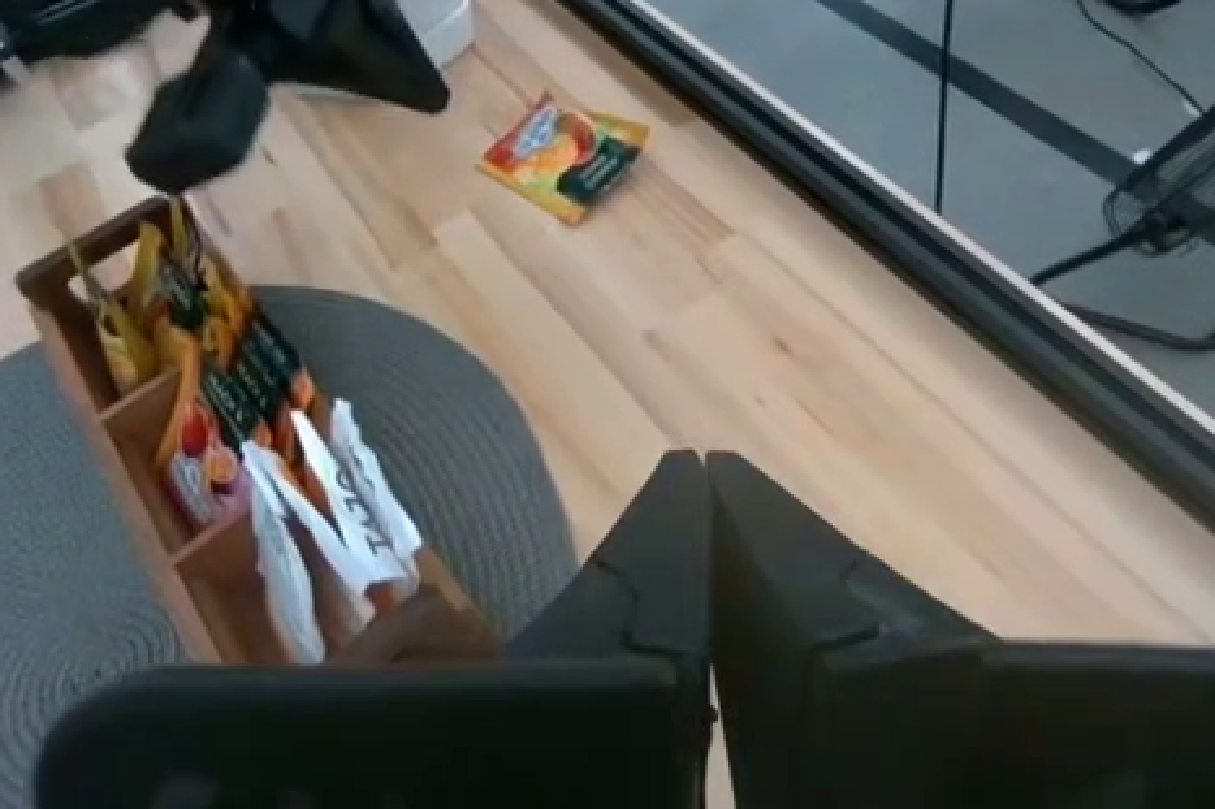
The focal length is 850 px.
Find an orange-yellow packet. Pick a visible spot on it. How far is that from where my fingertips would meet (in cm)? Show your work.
Where the fingertips would meet: pixel (704, 490), depth ≈ 10.9 cm
Orange-yellow packet: pixel (563, 157), depth ≈ 44.3 cm
Forward = object depth − fingertip depth = 44.3 − 10.9 = 33.4 cm
Right of the fingertips ≈ -4.2 cm
Down from the fingertips ≈ -11.7 cm
Distance = √(forward² + right² + down²) = √(33.4² + (-4.2)² + (-11.7)²) = 35.6 cm
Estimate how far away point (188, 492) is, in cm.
32.2
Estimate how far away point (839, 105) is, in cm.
167.2
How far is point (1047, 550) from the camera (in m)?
0.301
